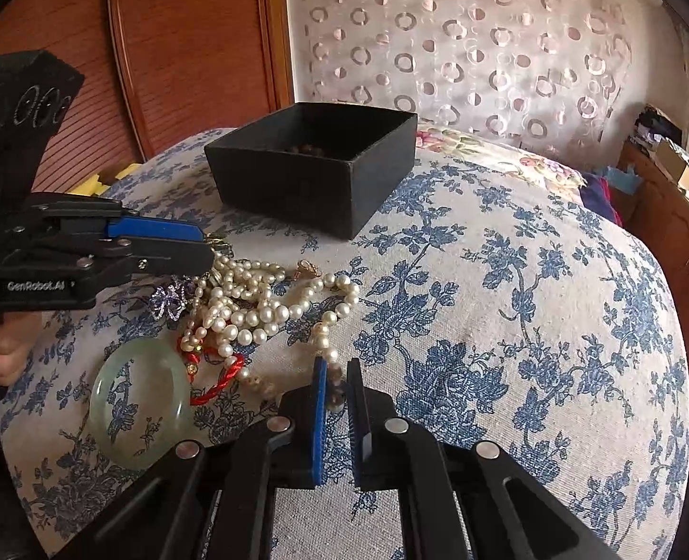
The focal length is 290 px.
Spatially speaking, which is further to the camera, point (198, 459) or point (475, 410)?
point (475, 410)

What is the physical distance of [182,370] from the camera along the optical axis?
12.7cm

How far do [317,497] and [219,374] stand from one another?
7.4 centimetres

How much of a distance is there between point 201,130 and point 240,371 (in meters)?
1.127

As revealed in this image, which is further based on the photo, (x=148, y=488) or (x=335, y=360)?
(x=335, y=360)

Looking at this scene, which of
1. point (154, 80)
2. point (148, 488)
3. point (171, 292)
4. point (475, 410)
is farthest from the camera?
point (154, 80)

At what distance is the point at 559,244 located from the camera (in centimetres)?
18.9

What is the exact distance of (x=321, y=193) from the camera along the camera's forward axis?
0.172m

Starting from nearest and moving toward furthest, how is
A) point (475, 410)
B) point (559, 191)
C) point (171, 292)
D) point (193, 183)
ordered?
point (475, 410), point (171, 292), point (193, 183), point (559, 191)

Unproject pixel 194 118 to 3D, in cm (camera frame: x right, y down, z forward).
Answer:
(-55.3, -61.3, 87.0)

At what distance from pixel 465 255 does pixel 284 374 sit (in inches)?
5.24

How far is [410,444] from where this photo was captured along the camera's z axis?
0.068 metres

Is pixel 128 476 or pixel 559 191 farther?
pixel 559 191

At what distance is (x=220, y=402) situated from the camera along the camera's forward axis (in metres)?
0.119

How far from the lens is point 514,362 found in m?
0.127

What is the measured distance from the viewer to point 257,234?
20.2cm

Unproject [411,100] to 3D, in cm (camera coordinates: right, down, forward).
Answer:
(47.5, -128.0, 175.8)

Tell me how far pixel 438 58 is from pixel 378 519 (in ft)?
7.094

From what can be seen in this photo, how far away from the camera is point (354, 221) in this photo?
181 millimetres

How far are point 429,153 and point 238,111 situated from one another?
1110 mm

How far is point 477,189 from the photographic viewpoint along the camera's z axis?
239 millimetres

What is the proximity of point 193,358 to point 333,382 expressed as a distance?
7.4 centimetres

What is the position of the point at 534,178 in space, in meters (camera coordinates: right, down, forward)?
(0.720, -0.397, 0.895)
